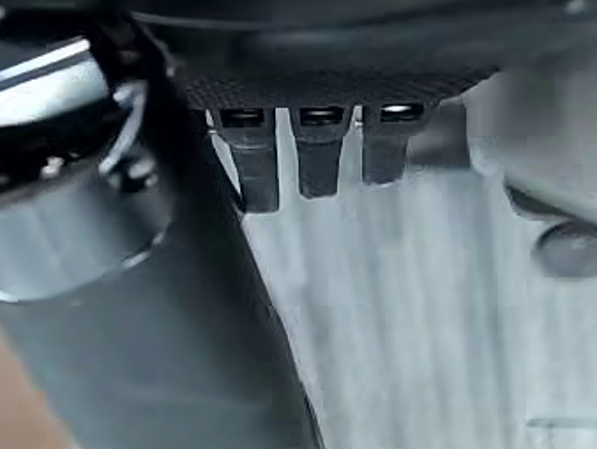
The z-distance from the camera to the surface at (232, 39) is 6cm.
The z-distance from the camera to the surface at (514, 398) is 65cm.
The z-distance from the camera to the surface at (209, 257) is 7cm.
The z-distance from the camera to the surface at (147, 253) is 6cm.
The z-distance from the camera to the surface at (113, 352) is 6cm.
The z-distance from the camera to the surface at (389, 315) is 66cm.
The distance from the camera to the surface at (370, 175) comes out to 16cm.
